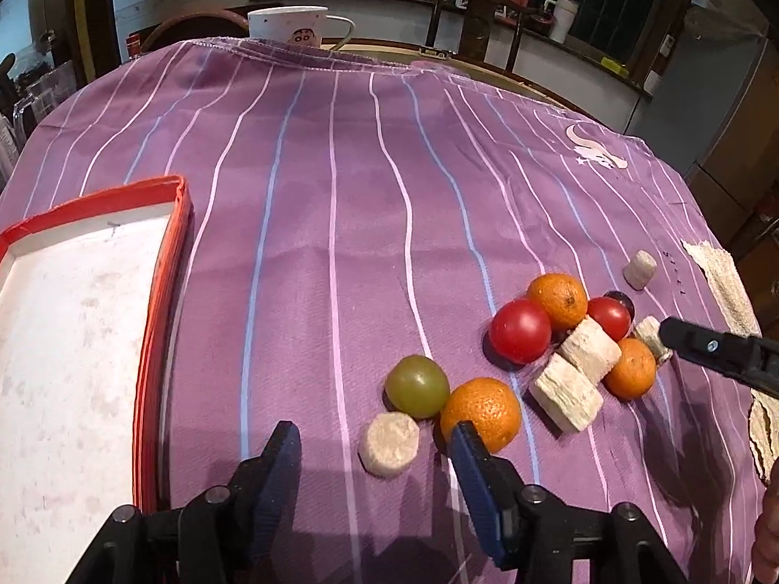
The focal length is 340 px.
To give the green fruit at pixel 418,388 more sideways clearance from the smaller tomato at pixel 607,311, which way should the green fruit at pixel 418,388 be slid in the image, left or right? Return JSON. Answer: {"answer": "left"}
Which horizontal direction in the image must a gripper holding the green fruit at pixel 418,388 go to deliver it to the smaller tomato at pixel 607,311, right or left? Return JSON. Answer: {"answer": "right"}
